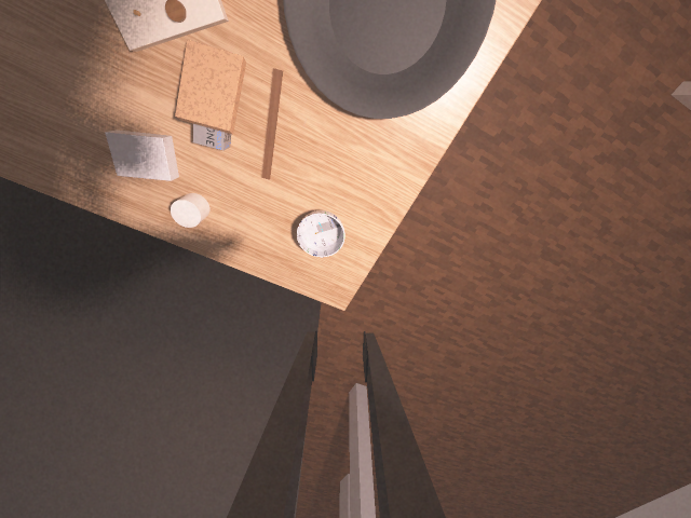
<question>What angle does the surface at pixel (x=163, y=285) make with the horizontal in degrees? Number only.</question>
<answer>90</answer>
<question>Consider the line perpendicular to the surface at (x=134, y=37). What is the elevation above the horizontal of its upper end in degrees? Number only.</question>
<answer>90</answer>
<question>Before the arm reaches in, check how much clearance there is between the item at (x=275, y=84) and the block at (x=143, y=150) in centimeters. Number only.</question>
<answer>12.8</answer>
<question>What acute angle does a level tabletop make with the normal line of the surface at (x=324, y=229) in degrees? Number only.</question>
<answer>90</answer>
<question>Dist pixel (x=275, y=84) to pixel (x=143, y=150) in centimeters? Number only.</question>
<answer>20.8</answer>
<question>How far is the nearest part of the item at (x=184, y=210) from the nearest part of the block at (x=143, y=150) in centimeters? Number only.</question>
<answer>2.7</answer>
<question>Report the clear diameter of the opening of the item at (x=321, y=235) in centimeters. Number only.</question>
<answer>7.4</answer>
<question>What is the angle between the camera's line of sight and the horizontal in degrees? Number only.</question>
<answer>60</answer>
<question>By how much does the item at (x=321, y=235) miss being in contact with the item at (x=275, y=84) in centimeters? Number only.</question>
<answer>7.7</answer>
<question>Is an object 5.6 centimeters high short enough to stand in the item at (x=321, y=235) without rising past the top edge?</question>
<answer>Nope.</answer>
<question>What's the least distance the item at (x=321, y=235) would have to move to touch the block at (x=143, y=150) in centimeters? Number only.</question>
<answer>19.6</answer>
